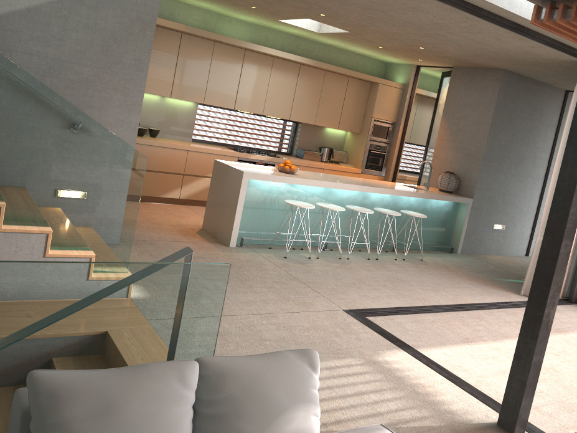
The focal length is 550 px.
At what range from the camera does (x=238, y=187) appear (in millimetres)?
6356

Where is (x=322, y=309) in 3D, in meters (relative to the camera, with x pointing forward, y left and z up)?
(5.01, -0.30, -0.83)

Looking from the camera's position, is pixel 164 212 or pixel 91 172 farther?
pixel 164 212

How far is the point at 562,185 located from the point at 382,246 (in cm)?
411

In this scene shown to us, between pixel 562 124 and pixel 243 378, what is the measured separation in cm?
927

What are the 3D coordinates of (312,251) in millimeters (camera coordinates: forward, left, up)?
(7039, -300, -437)

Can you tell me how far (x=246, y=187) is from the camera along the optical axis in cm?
636

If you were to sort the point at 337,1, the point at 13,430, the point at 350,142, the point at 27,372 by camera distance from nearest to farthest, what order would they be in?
the point at 13,430
the point at 27,372
the point at 337,1
the point at 350,142

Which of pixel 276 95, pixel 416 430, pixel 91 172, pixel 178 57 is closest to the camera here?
pixel 416 430

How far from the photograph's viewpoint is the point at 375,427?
2.55 metres

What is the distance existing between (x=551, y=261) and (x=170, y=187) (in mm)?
5812

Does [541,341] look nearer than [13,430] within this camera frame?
No

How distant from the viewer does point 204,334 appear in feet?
8.00

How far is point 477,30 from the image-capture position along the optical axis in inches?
231

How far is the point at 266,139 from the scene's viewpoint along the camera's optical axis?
9.57m

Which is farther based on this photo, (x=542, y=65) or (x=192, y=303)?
(x=542, y=65)

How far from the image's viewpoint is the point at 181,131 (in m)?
8.55

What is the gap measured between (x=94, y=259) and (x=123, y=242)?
270 millimetres

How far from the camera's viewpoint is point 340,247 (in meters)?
7.59

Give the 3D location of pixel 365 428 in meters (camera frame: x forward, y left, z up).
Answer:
(2.51, -0.34, -0.93)

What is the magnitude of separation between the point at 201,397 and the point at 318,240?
506cm

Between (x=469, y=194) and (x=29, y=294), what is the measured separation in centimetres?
768

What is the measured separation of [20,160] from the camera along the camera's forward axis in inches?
150
